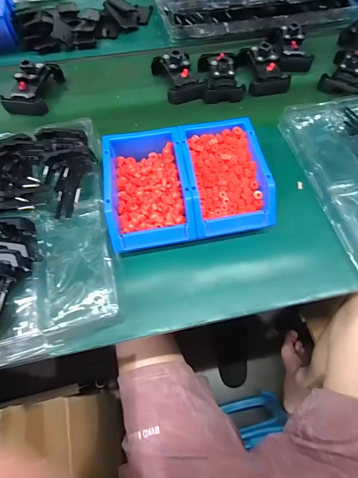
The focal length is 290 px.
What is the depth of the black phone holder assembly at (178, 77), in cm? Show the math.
Edge pixels: (165, 53), (194, 100)
Actual span ≈ 12.3 cm
Apparent span = √((194 − 165)² + (100 − 53)²) = 55 px
Depth = focal length × actual span ÷ apparent span = 290 × 12.3 ÷ 55 = 64.9 cm
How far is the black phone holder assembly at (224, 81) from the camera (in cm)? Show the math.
Edge pixels: (221, 52), (221, 102)
Actual span ≈ 11.1 cm
Apparent span = 102 − 52 = 50 px
Depth = focal length × actual span ÷ apparent span = 290 × 11.1 ÷ 50 = 64.4 cm
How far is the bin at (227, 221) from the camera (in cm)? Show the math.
Edge pixels: (221, 121), (242, 233)
Actual span ≈ 18.3 cm
Apparent span = √((242 − 221)² + (233 − 121)²) = 114 px
Depth = focal length × actual span ÷ apparent span = 290 × 18.3 ÷ 114 = 46.6 cm
